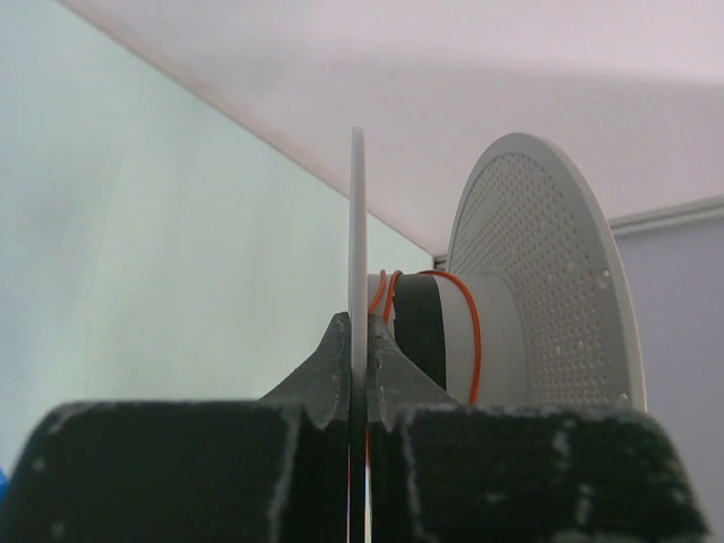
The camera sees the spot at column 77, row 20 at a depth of 43.4 centimetres.
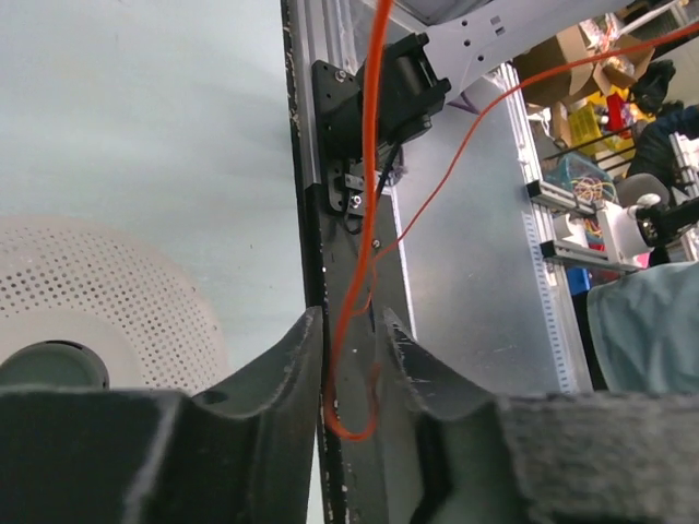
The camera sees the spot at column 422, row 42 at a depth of 38.8 centimetres.
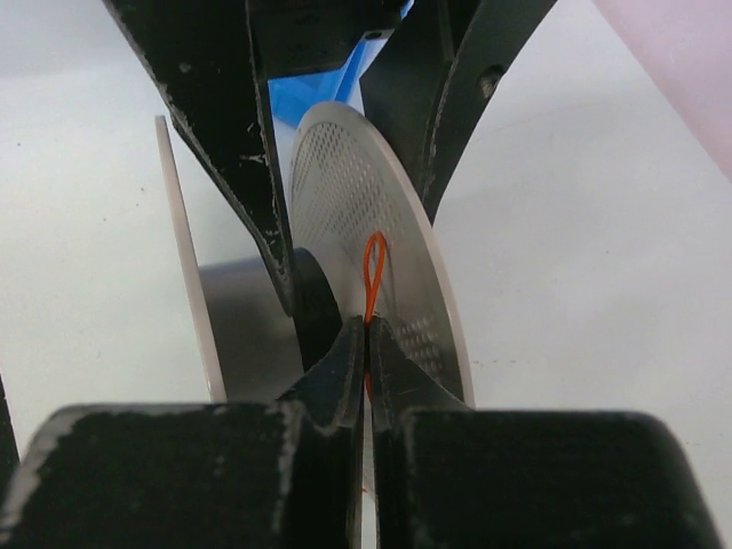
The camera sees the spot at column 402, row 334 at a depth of 15.5 centimetres.
